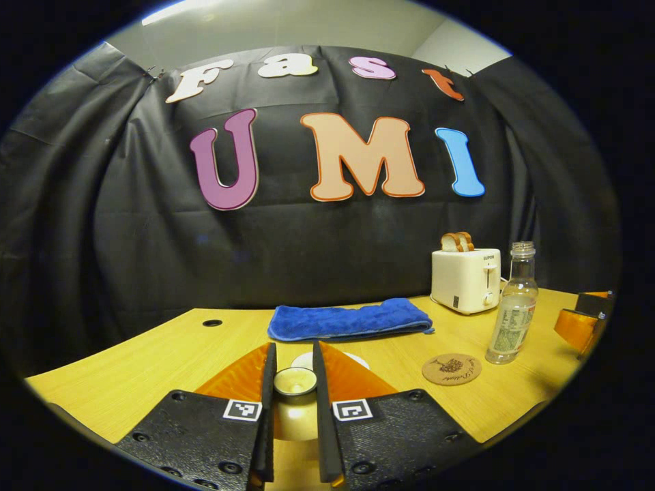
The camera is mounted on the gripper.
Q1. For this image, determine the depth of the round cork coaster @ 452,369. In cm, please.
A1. 22.3 cm.

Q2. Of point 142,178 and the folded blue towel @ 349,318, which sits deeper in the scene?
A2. Point 142,178.

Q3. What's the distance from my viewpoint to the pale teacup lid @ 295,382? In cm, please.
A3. 8.9 cm.

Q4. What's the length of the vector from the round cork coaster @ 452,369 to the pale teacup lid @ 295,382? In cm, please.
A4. 26.5 cm.

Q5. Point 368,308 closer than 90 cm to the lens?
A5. Yes.

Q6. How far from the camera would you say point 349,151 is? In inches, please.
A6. 22.3 in.

